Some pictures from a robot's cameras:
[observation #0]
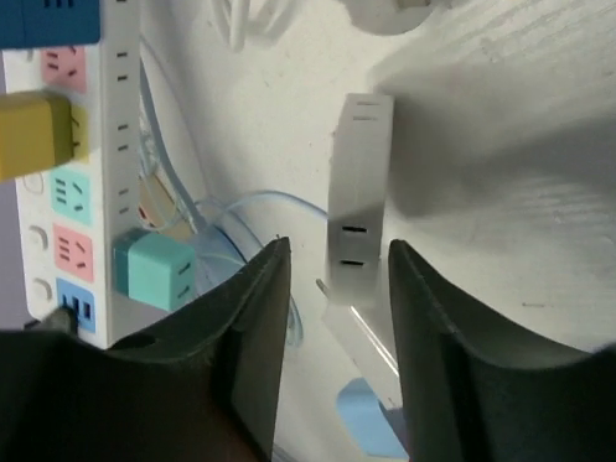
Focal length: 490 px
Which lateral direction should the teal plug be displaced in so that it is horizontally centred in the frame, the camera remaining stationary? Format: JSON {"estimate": "right"}
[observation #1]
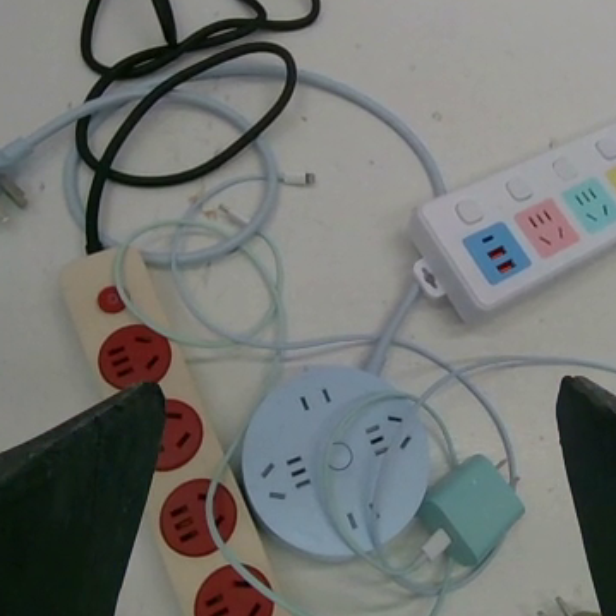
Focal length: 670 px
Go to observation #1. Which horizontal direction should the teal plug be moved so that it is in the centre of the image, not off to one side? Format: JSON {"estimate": "left"}
